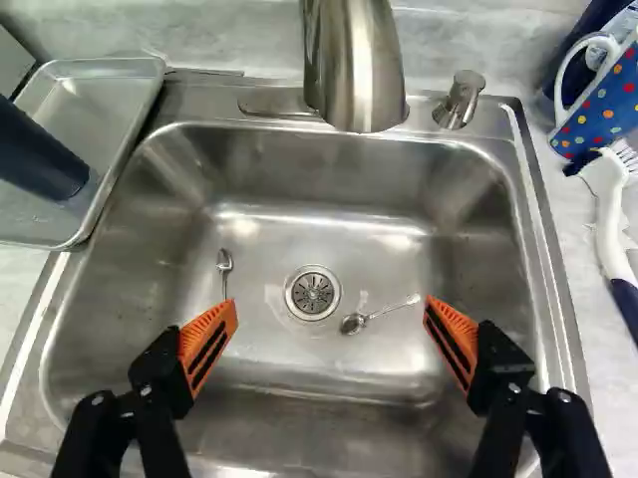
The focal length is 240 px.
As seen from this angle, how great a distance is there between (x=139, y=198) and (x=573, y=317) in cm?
59.2

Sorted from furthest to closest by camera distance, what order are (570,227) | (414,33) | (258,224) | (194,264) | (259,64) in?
1. (258,224)
2. (194,264)
3. (259,64)
4. (414,33)
5. (570,227)

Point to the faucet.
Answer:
(357, 65)

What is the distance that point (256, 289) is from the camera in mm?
488

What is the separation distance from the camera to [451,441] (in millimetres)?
296

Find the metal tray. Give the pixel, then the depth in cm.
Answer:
(110, 96), 37.8 cm

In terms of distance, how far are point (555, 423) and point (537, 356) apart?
20.9 centimetres

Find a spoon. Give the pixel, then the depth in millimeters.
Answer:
[354,324], 464 millimeters

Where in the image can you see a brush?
(608,213)

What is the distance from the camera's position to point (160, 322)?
1.333 feet

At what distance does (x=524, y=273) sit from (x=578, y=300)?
0.209ft

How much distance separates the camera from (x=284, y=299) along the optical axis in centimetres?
48.5

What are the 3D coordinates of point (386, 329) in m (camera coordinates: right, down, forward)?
(0.112, 0.156, 0.459)

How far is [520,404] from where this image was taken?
0.318ft

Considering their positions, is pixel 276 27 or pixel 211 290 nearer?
pixel 276 27

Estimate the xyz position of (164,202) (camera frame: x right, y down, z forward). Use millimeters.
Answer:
(-278, -77, 406)

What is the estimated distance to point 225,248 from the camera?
0.507 m

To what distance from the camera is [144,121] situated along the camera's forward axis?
1.146 ft

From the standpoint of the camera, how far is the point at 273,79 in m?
0.389

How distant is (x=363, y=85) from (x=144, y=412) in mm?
184

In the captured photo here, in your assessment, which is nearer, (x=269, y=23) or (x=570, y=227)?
(x=570, y=227)
